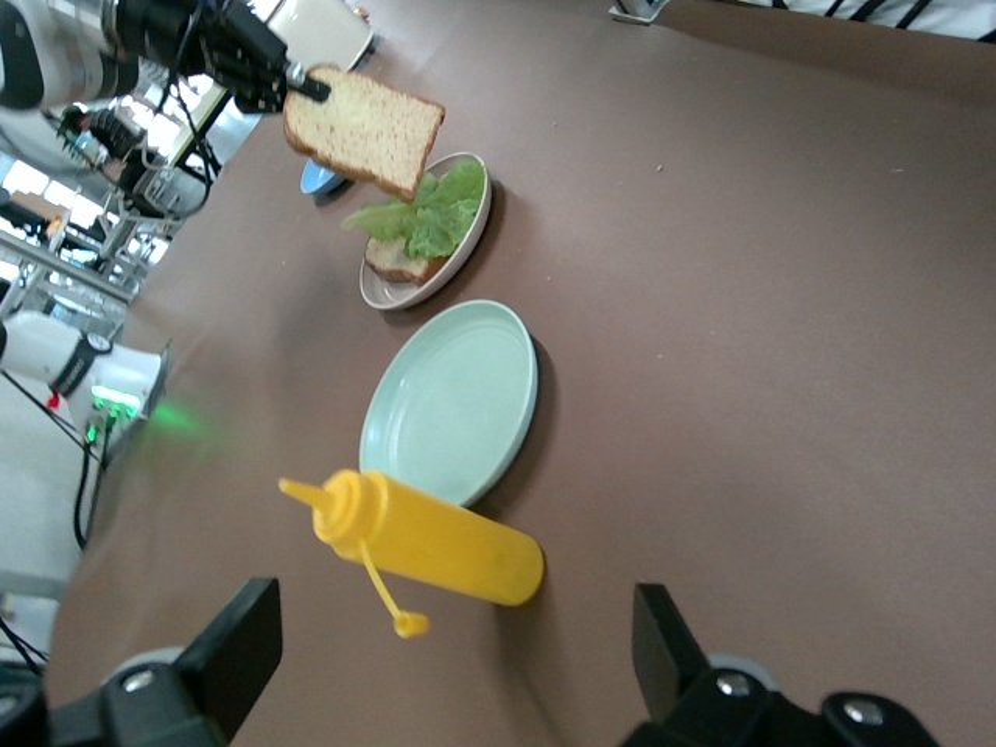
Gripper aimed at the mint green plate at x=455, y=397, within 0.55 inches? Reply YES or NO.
NO
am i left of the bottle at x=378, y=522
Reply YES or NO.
NO
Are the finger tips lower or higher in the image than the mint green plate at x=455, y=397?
lower
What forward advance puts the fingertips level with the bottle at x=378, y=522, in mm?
~110 millimetres
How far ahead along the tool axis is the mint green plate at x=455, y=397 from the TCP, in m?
~0.357 metres
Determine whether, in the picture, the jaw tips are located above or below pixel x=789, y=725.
above
